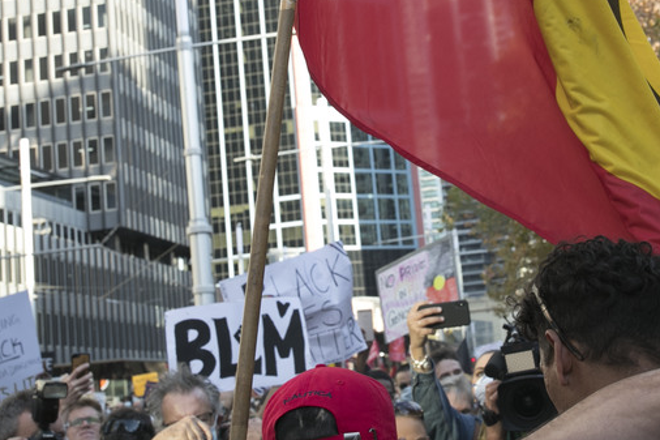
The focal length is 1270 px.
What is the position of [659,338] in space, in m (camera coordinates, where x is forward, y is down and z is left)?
(2.47, 0.23, -0.64)

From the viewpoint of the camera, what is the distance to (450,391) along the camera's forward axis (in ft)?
27.4

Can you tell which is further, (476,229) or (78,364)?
(476,229)

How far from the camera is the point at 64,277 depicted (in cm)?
8010

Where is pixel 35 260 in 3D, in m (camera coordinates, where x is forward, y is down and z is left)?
(76.05, 2.35, 17.35)

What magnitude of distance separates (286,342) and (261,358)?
0.71 feet

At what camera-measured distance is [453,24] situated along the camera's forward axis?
14.5 ft

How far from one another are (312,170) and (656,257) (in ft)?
103

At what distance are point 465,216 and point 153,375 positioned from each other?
19783 millimetres

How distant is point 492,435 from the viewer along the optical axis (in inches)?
210

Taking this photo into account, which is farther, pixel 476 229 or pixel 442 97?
pixel 476 229

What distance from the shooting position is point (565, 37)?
4.13 metres

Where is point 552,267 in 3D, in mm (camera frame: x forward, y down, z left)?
(2544, 95, -448)

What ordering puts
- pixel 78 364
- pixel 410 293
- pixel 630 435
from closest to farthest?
pixel 630 435 → pixel 78 364 → pixel 410 293

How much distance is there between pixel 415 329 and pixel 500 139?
55.5 inches

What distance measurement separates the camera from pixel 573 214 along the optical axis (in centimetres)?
397

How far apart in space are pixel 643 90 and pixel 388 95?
0.90 meters

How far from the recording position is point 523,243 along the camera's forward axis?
114 feet

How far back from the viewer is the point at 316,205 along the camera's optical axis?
112ft

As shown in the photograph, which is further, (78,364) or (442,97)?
(78,364)

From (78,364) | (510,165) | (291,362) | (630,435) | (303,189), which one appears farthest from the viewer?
(303,189)

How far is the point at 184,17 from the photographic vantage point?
1824 cm

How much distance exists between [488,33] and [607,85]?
52 centimetres
